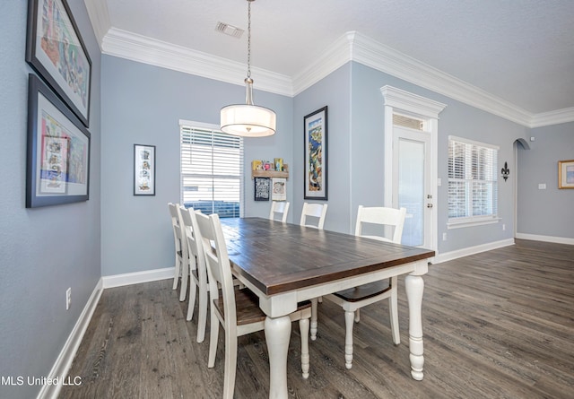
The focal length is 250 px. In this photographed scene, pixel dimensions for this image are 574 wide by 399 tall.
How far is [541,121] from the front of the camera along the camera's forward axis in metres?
5.56

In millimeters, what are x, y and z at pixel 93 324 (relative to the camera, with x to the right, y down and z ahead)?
(-1560, 1006, 2025)

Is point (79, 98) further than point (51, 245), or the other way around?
point (79, 98)

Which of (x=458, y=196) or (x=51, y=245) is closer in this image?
(x=51, y=245)

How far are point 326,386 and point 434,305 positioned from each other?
5.17 ft

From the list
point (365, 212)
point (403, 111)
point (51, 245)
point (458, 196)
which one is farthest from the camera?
point (458, 196)

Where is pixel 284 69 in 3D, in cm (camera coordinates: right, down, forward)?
(-3, -190, 367)

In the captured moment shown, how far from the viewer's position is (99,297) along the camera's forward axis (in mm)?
2533

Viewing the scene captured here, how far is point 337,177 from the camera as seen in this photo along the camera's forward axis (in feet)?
10.5

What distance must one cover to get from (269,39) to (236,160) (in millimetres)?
1563

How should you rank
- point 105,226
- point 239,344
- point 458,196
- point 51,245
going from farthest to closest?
point 458,196 → point 105,226 → point 239,344 → point 51,245

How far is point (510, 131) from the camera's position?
17.0 feet

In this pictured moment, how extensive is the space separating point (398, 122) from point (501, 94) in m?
2.57

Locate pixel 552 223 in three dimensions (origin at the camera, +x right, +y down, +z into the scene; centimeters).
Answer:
(584, 53, 551)

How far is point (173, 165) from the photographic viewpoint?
3.18 m

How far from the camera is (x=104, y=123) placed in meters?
2.79

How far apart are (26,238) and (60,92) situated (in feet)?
3.06

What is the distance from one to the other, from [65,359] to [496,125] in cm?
679

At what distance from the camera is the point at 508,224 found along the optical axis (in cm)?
519

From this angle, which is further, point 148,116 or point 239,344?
point 148,116

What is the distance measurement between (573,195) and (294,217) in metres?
5.93

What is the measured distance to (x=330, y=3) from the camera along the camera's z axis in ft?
7.89

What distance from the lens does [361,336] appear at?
6.11 ft
